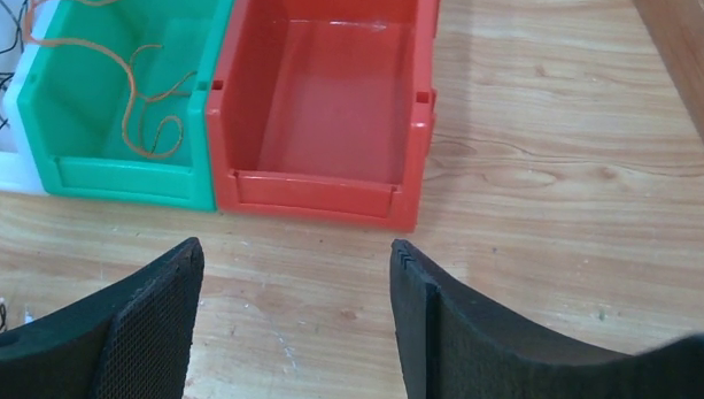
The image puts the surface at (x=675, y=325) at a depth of 28 centimeters.
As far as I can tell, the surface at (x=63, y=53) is 30 centimeters from the camera.
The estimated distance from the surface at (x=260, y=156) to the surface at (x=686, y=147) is 27 centimeters.
